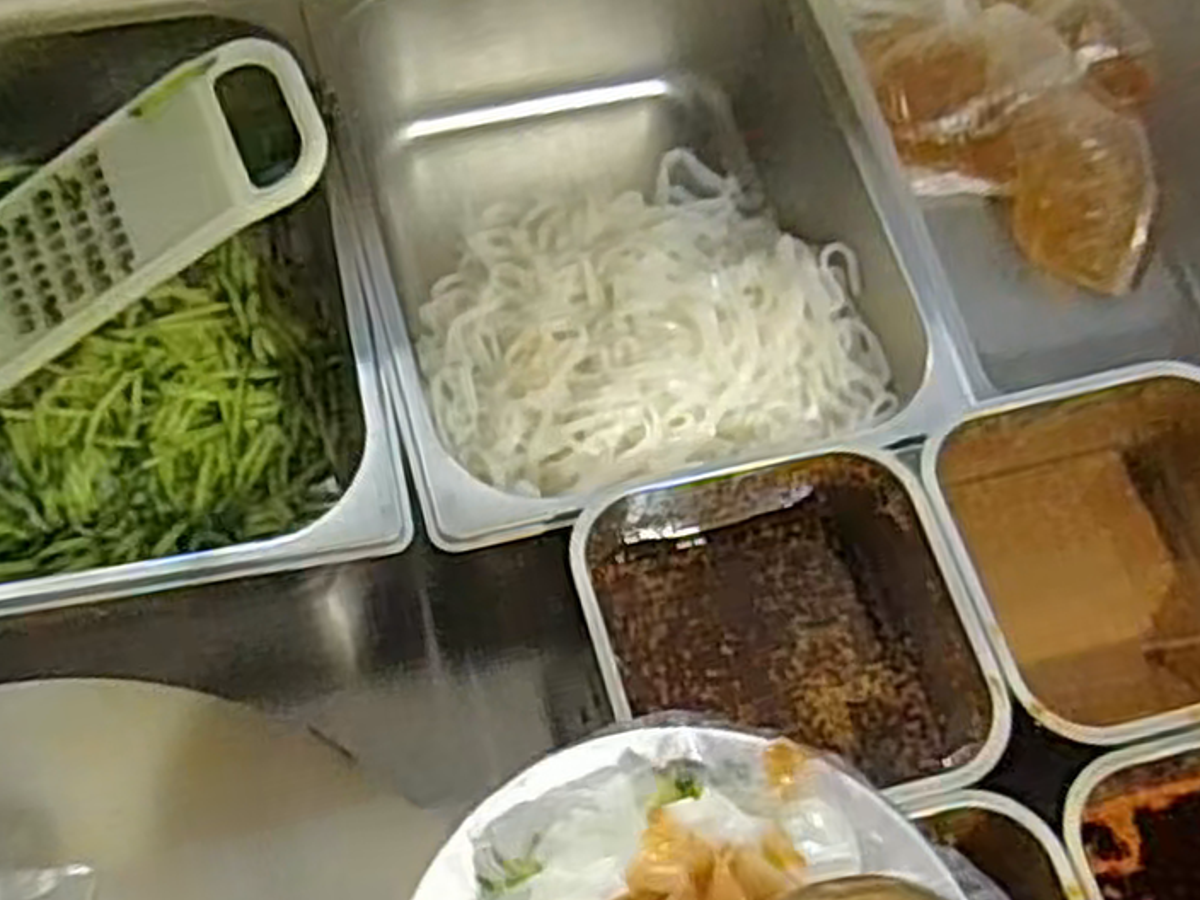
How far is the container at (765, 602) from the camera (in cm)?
54.8
